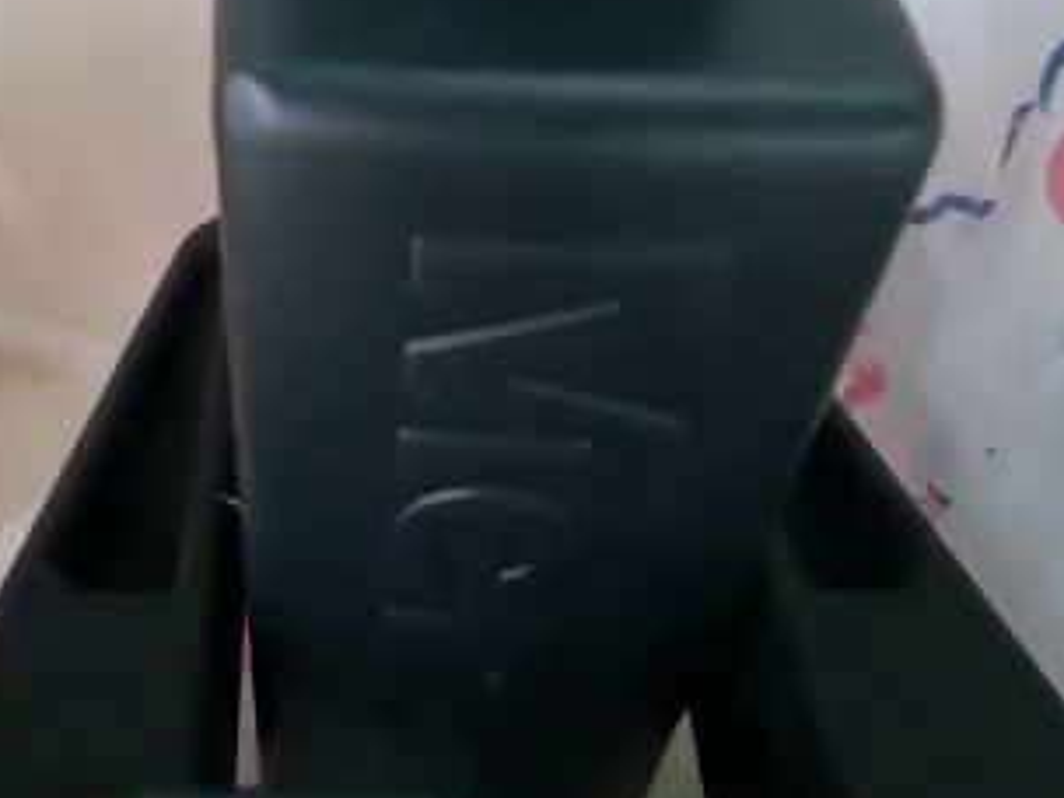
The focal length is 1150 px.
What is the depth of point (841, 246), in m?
0.060
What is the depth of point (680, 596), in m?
0.079
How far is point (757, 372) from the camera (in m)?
0.066
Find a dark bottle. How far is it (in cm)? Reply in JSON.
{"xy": [582, 85], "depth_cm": 5.7}
